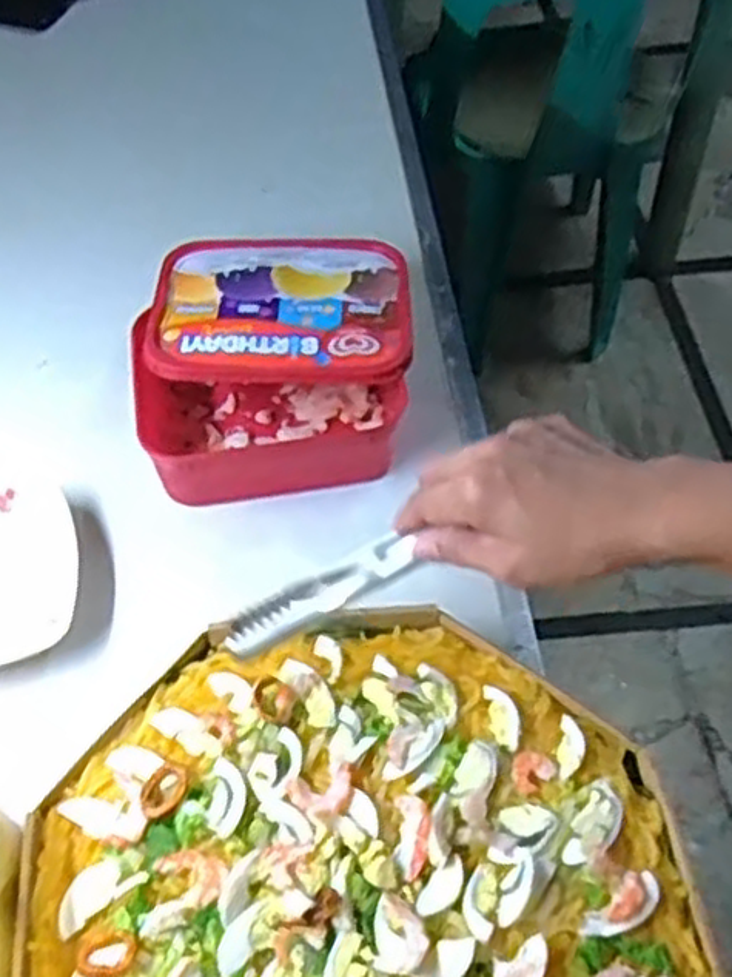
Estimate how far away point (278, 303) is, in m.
0.76
